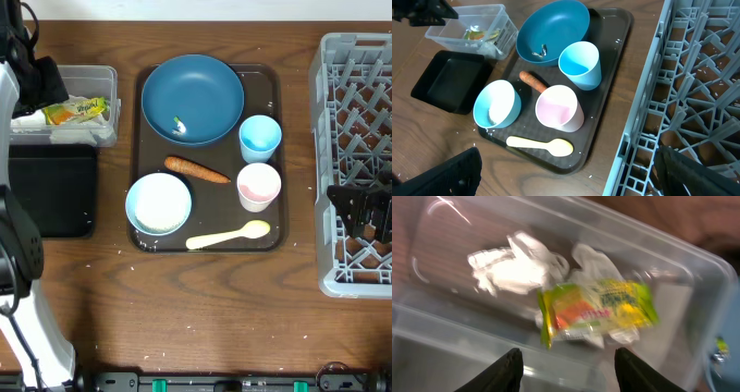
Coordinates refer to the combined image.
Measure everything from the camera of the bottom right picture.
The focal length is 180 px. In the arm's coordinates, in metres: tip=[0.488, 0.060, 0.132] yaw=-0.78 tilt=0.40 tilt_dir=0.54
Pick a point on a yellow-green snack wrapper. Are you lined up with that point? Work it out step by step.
Yellow-green snack wrapper: at (596, 310)
Spot straight below the gripper: (558, 324)
Gap right in the image ≈ 0.039 m
Gap up in the image ≈ 0.012 m
Image right, in the arm's axes = (cos(yaw), sin(yaw)) = (cos(-0.78), sin(-0.78)) = (0.711, -0.703)
Image up, in the arm's axes = (-sin(yaw), cos(yaw)) = (0.703, 0.711)
Move = gap right × image right + gap up × image up = 0.039 × (0.711, -0.703) + 0.012 × (0.703, 0.711) = (0.036, -0.019) m
New position = tip + move = (0.488, 0.060) + (0.036, -0.019) = (0.524, 0.041) m
Length of the move = √(0.036² + (-0.019)²) = 0.041 m
Lined up (within 0.02 m)? 0.041 ≥ 0.02, so no
